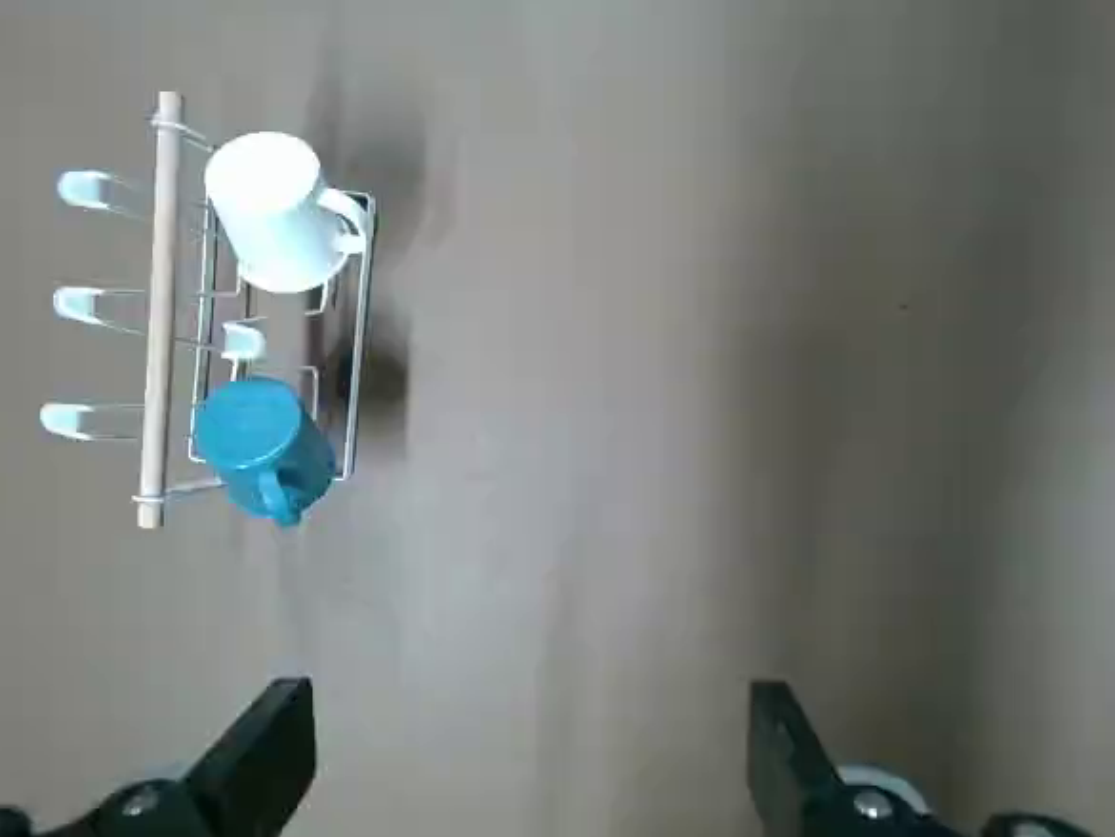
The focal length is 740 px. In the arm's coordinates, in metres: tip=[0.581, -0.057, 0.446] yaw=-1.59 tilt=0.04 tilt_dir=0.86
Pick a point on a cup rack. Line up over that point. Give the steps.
Cup rack: at (82, 189)
Where the gripper would land: (590, 459)
Gap right in the picture ≈ -0.290 m
Gap up in the picture ≈ 0.176 m
Picture right, in the arm's axes = (cos(yaw), sin(yaw)) = (cos(-1.59), sin(-1.59)) = (-0.019, -1.000)
Picture up, in the arm's axes = (-sin(yaw), cos(yaw)) = (1.000, -0.019)
Move = gap right * picture right + gap up * picture up = -0.290 * (-0.019, -1.000) + 0.176 * (1.000, -0.019) = (0.182, 0.287) m
Goal = tip + move = (0.581, -0.057) + (0.182, 0.287) = (0.763, 0.230) m
Length of the move = sqrt(0.182^2 + 0.287^2) = 0.340 m
Lined up to begin with (within 0.02 m)? 0.340 >= 0.02, so no
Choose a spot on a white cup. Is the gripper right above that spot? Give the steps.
White cup: at (294, 231)
Where the gripper would land: (590, 459)
Gap right in the picture ≈ -0.172 m
Gap up in the picture ≈ 0.153 m
Picture right, in the arm's axes = (cos(yaw), sin(yaw)) = (cos(-1.59), sin(-1.59)) = (-0.019, -1.000)
Picture up, in the arm's axes = (-sin(yaw), cos(yaw)) = (1.000, -0.019)
Move = gap right * picture right + gap up * picture up = -0.172 * (-0.019, -1.000) + 0.153 * (1.000, -0.019) = (0.156, 0.169) m
Goal = tip + move = (0.581, -0.057) + (0.156, 0.169) = (0.737, 0.112) m
Length of the move = sqrt(0.156^2 + 0.169^2) = 0.230 m
Lined up (within 0.02 m)? 0.230 >= 0.02, so no
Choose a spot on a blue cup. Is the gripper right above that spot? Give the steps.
Blue cup: at (256, 433)
Where the gripper would land: (590, 459)
Gap right in the picture ≈ -0.199 m
Gap up in the picture ≈ 0.033 m
Picture right, in the arm's axes = (cos(yaw), sin(yaw)) = (cos(-1.59), sin(-1.59)) = (-0.019, -1.000)
Picture up, in the arm's axes = (-sin(yaw), cos(yaw)) = (1.000, -0.019)
Move = gap right * picture right + gap up * picture up = -0.199 * (-0.019, -1.000) + 0.033 * (1.000, -0.019) = (0.037, 0.198) m
Goal = tip + move = (0.581, -0.057) + (0.037, 0.198) = (0.618, 0.141) m
Length of the move = sqrt(0.037^2 + 0.198^2) = 0.201 m
Lined up (within 0.02 m)? 0.201 >= 0.02, so no
